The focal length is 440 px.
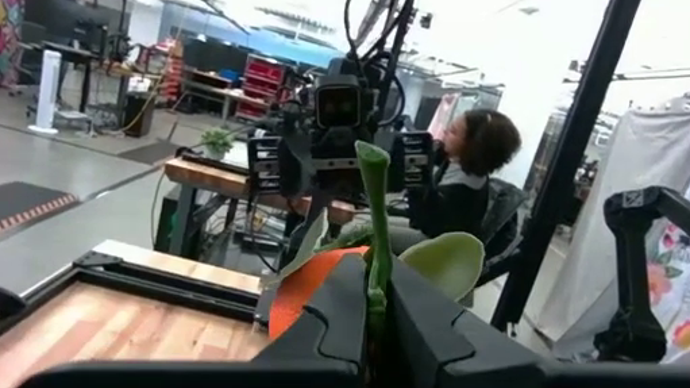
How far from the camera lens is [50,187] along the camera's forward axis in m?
3.192

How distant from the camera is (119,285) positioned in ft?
2.336

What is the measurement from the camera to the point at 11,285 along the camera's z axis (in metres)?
1.979

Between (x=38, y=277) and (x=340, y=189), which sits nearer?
(x=340, y=189)

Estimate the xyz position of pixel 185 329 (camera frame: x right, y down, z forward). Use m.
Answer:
(-0.246, 0.208, 0.664)

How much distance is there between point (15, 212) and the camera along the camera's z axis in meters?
2.674

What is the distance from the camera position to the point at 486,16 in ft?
16.064

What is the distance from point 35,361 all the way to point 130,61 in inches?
215.16

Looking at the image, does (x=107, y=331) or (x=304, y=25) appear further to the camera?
(x=304, y=25)

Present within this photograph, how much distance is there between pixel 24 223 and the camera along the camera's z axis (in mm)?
2574

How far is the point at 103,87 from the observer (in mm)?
5224

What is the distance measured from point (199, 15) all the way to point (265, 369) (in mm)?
5848

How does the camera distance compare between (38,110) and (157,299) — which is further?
(38,110)

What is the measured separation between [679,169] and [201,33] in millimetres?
4908

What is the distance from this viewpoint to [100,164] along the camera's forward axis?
158.21 inches

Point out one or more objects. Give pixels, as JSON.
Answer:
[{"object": "person", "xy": [462, 175]}]

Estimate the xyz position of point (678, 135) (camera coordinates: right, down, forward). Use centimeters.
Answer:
(195.4, -33.9, 257.3)

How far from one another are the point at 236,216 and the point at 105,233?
864mm
